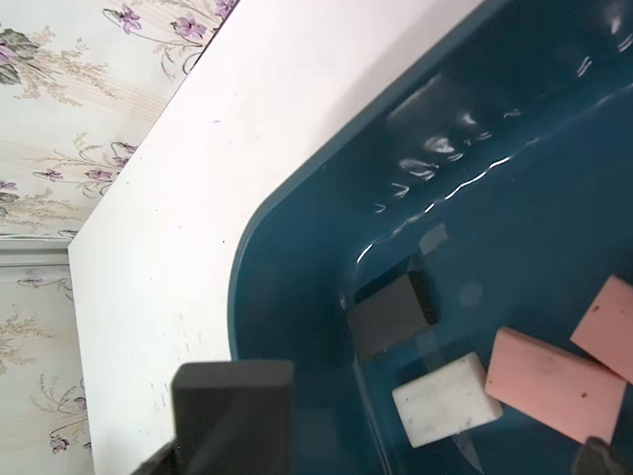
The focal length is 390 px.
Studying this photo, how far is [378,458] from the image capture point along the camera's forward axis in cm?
18.2

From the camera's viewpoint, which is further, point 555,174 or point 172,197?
point 172,197

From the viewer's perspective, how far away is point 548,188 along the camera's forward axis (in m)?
0.133

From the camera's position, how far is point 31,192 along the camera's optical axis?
0.516 meters

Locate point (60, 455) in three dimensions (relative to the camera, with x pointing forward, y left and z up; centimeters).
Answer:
(56.5, 31.9, -26.1)

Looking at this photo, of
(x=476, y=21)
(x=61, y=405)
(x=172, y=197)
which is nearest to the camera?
(x=476, y=21)

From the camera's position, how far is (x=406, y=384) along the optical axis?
17.2cm

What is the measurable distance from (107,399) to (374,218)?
436 millimetres

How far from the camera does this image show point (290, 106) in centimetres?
25.6

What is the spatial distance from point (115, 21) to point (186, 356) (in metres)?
0.257

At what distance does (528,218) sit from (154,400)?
0.373 metres

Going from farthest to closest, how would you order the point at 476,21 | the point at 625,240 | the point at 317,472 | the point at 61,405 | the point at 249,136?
the point at 61,405 > the point at 249,136 > the point at 317,472 > the point at 625,240 > the point at 476,21

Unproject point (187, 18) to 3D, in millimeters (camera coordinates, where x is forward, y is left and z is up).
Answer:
(344, 101, 167)

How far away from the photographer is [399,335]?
0.175m

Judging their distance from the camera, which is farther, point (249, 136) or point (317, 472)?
point (249, 136)

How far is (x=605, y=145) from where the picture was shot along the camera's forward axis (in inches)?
4.70

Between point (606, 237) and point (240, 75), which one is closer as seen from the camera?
point (606, 237)

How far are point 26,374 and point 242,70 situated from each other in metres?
0.503

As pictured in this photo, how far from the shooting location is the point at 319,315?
0.639 feet

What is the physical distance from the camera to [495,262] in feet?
0.490

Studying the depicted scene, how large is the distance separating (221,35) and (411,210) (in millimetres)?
228

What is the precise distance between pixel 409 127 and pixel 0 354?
2.084ft

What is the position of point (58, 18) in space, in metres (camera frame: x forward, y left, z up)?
(0.334, 0.188, 0.154)
